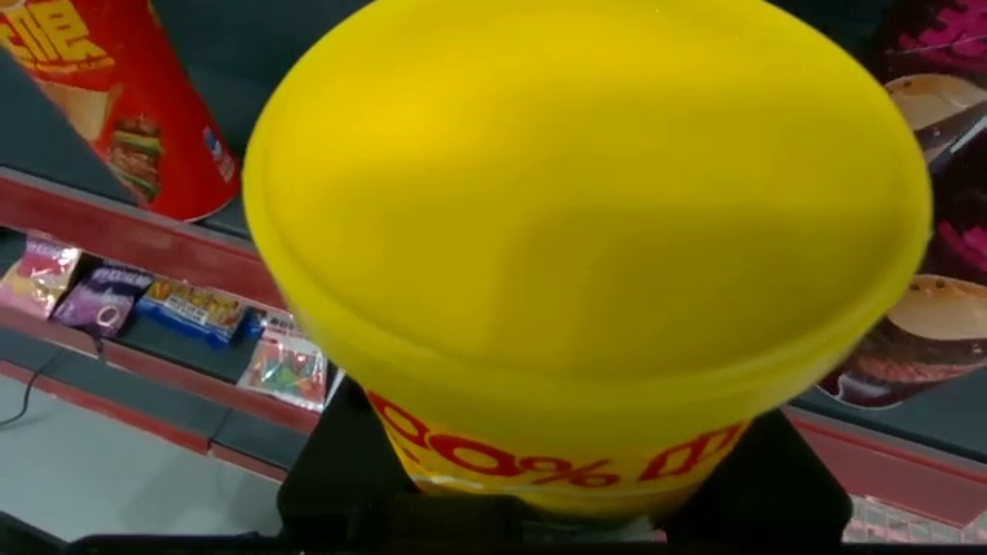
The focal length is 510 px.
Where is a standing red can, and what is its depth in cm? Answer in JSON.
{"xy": [125, 107], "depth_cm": 25.0}
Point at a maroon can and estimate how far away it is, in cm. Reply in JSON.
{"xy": [926, 309], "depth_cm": 20.1}
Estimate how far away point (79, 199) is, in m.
0.331
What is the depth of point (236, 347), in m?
0.719
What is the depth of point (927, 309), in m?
0.200
